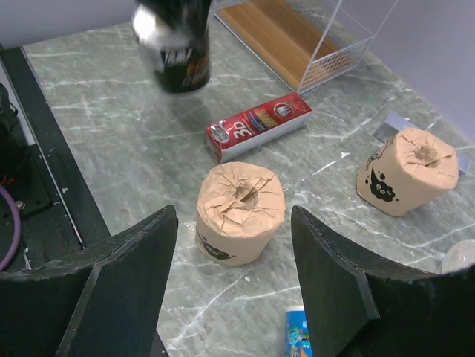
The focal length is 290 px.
<question>To slide the tan roll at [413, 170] toward the centre of the photo, which side of it should you push on, left or right?</question>
<answer>right</answer>
<question>To put the tan roll at the image centre by sliding the object itself, should it move right or left?</question>
<answer>left</answer>
